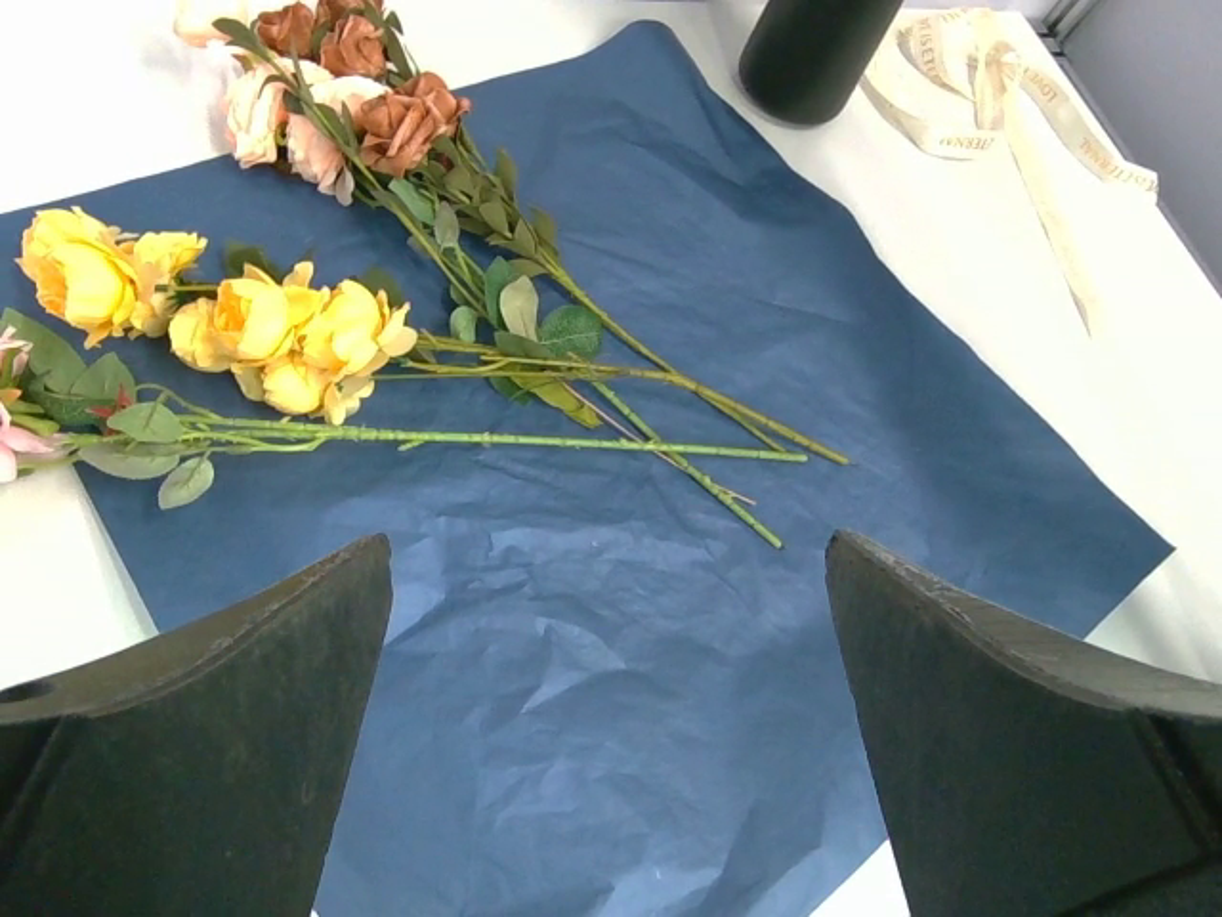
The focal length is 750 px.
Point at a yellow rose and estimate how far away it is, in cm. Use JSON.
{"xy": [354, 333], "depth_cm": 36.6}
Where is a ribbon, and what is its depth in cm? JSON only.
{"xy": [957, 48], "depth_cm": 72.3}
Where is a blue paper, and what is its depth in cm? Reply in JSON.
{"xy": [613, 726], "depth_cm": 38.0}
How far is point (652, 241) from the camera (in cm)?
52.6
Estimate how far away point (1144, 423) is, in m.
0.58
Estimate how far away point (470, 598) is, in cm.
39.0
